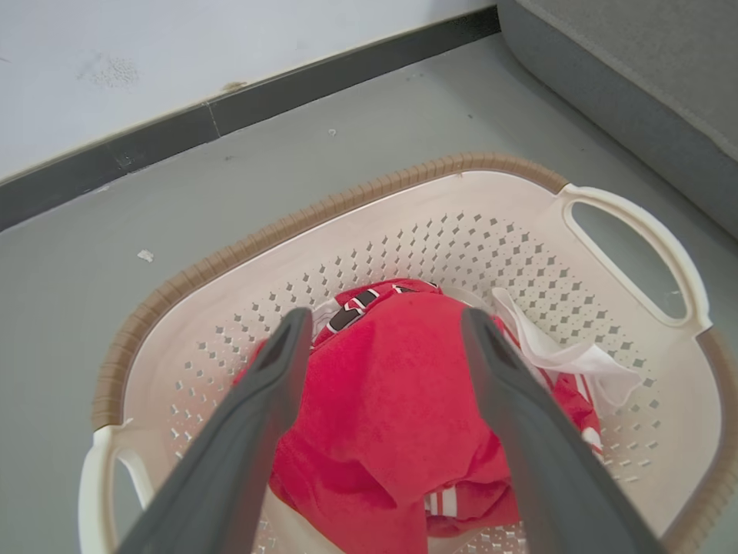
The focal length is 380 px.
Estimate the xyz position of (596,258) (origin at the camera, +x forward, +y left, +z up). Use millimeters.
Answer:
(215, -135, 11)

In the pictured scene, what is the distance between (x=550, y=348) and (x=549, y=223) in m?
0.09

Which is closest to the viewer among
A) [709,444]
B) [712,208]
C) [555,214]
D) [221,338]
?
[709,444]

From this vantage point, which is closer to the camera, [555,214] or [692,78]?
[555,214]

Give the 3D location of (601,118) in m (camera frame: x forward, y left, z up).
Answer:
(0.388, -0.253, 0.173)

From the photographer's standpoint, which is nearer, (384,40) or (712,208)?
(712,208)

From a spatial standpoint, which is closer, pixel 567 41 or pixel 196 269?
pixel 196 269

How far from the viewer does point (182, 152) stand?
0.46 metres

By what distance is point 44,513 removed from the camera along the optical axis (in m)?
0.29

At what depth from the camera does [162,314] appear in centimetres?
21.4

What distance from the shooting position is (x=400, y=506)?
0.668ft

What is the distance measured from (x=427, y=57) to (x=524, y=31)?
19.7cm

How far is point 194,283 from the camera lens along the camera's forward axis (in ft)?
0.71

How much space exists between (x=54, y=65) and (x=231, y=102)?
16.8cm

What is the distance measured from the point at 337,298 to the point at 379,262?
0.144 ft

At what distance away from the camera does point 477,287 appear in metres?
0.31

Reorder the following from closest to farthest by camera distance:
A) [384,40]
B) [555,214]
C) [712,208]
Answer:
[555,214] < [712,208] < [384,40]

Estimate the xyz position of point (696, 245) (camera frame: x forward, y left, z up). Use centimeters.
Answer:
(40.7, -38.1, 3.6)

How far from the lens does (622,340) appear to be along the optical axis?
0.21 m

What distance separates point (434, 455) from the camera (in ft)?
0.67

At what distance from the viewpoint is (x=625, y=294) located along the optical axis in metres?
0.21

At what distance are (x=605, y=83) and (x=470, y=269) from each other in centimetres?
25.6

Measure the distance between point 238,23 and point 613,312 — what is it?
431 mm
